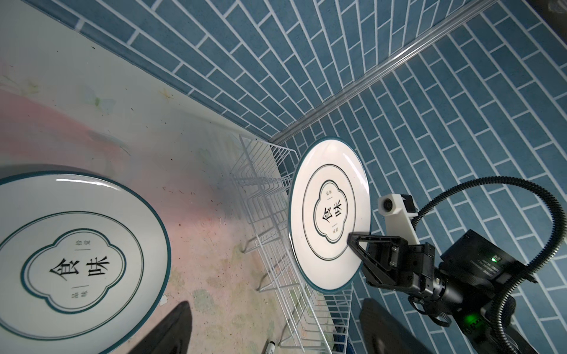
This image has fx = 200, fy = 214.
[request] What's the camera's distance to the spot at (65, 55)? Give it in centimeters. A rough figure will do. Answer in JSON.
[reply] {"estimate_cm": 28}
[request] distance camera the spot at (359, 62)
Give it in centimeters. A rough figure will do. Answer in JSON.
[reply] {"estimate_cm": 65}
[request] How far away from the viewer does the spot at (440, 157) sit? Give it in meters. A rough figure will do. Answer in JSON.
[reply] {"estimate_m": 0.62}
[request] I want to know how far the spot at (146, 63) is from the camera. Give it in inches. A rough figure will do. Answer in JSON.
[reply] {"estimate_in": 16}
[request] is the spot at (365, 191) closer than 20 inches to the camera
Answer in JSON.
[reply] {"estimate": true}
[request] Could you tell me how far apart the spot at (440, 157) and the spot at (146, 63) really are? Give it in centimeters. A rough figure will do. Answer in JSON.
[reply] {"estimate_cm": 82}
